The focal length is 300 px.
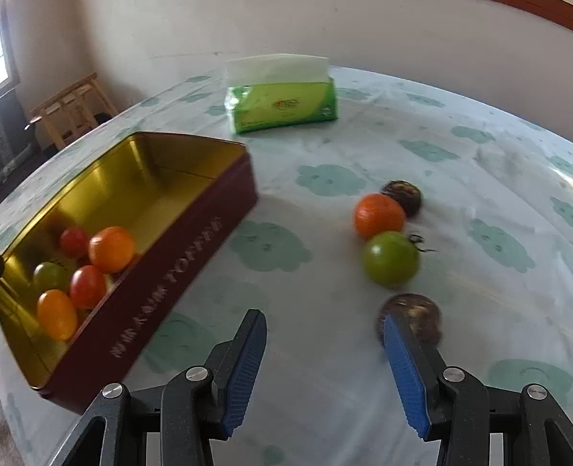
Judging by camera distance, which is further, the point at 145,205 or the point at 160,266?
the point at 145,205

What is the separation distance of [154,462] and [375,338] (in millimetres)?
152

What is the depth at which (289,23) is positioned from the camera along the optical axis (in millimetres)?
768

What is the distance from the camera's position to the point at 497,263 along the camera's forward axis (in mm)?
182

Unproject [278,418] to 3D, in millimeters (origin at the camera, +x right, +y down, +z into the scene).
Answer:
(-7, 97, 134)

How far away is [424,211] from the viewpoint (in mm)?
229

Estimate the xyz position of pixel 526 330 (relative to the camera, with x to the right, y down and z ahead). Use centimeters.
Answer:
(15.8, 6.6, 14.2)

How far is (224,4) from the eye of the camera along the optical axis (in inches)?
33.39

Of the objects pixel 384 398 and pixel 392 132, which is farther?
pixel 392 132

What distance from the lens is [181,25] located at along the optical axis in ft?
3.409

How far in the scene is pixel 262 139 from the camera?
340 mm

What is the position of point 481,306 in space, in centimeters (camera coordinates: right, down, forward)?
(12.9, 4.9, 16.2)

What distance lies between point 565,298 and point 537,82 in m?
0.616

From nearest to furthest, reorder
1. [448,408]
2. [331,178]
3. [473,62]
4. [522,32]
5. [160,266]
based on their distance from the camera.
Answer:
[448,408], [160,266], [331,178], [522,32], [473,62]

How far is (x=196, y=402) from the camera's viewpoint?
0.221 ft

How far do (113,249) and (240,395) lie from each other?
6.73 inches

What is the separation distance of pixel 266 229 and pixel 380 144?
6.76 inches

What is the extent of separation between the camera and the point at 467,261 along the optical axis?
188 millimetres

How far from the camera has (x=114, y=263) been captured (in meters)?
0.198

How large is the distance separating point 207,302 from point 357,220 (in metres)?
0.118

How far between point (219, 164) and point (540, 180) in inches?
14.13

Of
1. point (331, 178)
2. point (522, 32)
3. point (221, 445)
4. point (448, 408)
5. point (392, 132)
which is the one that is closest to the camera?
point (448, 408)

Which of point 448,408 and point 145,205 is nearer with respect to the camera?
point 448,408
